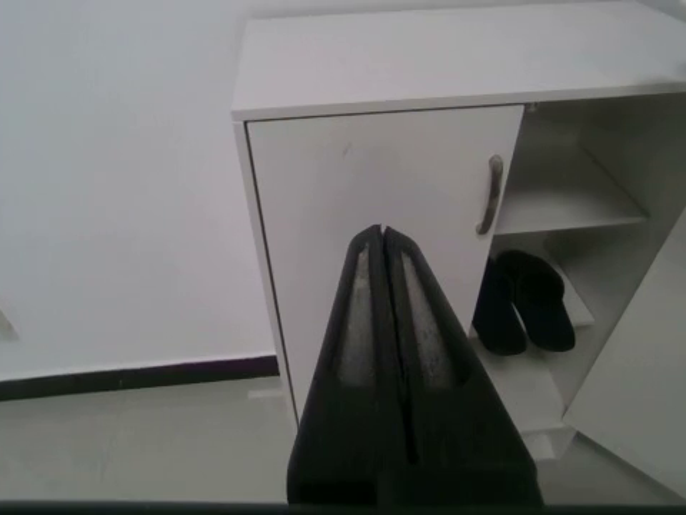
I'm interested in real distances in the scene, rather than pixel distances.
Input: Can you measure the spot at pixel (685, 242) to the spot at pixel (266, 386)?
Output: Approx. 0.791 m.
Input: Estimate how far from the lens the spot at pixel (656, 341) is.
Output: Approx. 0.614 m.
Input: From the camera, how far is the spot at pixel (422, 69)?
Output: Approx. 0.411 m.
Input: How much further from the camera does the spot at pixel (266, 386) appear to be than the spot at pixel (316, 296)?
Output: Approx. 0.509 m.
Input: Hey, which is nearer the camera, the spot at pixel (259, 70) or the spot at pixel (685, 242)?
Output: The spot at pixel (259, 70).
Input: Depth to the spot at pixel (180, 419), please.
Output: Approx. 0.962 m.
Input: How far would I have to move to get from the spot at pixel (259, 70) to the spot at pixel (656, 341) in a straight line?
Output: Approx. 0.590 m.
